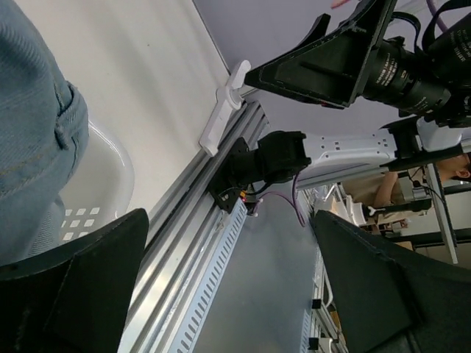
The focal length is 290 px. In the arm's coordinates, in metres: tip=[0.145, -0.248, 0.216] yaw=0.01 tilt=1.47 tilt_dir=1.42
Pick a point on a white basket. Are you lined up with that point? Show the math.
White basket: at (97, 194)
Where the gripper would land if it went straight down: (32, 263)
Gap right in the image ≈ -0.010 m (measured parallel to the ground, though from here the point appears right of the landing spot)
Gap up in the image ≈ 0.039 m
Image right, in the arm's axes = (cos(yaw), sin(yaw)) = (cos(0.01), sin(0.01)) = (1.000, 0.010)
Image up, in the arm's axes = (-sin(yaw), cos(yaw)) = (-0.010, 1.000)
Move = gap right × image right + gap up × image up = -0.010 × (1.000, 0.010) + 0.039 × (-0.010, 1.000) = (-0.010, 0.039) m
Goal = tip + move = (0.145, -0.248) + (-0.010, 0.039) = (0.135, -0.209) m
Length of the move = √((-0.010)² + 0.039²) = 0.040 m
Lined up (within 0.02 m)? 0.040 ≥ 0.02, so no
